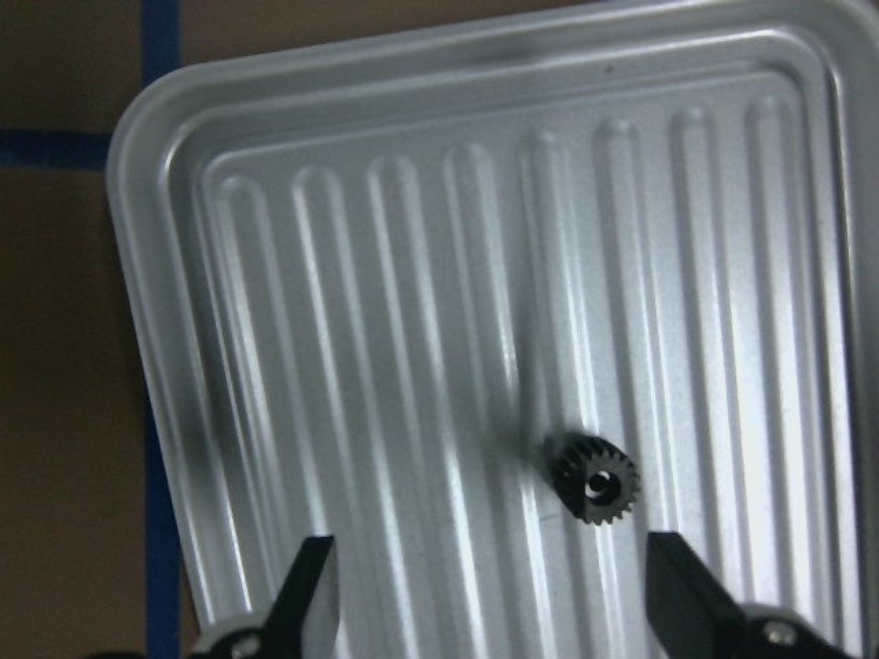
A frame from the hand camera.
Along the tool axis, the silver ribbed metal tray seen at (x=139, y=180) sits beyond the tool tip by 16 millimetres.
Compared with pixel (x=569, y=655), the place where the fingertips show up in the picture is higher.
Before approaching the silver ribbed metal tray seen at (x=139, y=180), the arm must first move 91 millimetres to the left and 95 millimetres up.
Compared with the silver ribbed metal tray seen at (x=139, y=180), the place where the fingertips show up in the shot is lower.
